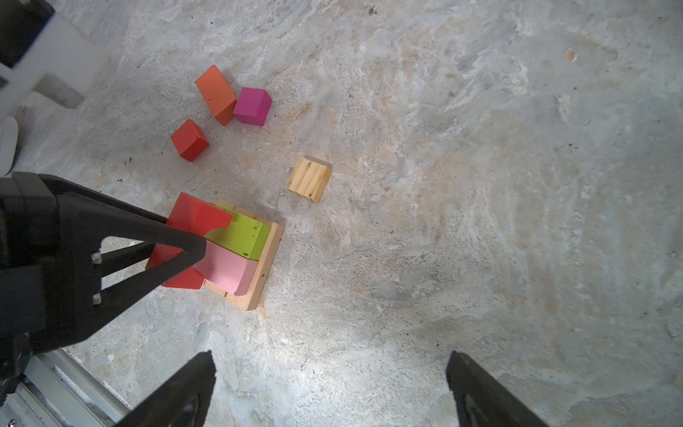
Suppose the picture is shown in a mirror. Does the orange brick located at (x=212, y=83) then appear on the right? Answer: Yes
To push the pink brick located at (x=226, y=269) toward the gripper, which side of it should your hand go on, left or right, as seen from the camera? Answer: Left
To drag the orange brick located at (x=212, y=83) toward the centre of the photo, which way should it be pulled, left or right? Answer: Right
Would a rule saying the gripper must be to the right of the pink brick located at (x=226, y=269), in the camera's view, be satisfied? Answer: Yes
